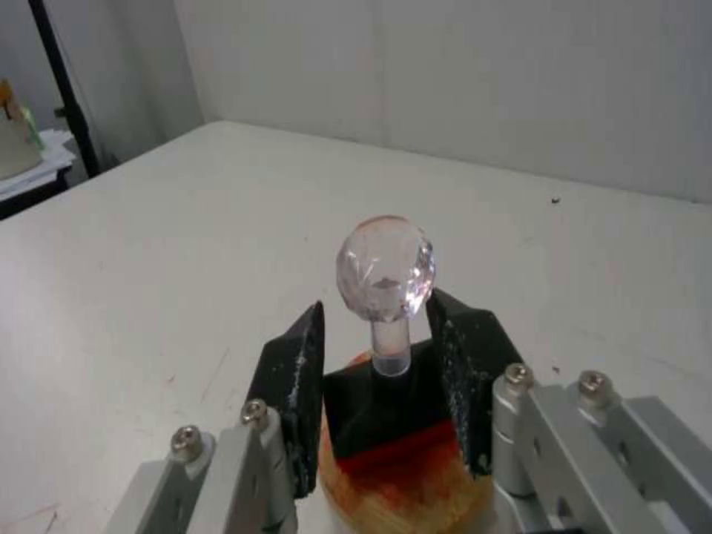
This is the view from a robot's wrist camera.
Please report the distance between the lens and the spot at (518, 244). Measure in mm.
~226 millimetres

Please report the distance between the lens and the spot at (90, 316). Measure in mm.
~218 millimetres

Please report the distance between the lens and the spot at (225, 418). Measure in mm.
~160 millimetres

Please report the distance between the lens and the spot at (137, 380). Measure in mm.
~178 millimetres

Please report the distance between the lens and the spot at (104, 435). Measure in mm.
~156 millimetres

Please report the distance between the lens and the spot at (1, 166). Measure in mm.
~610 millimetres

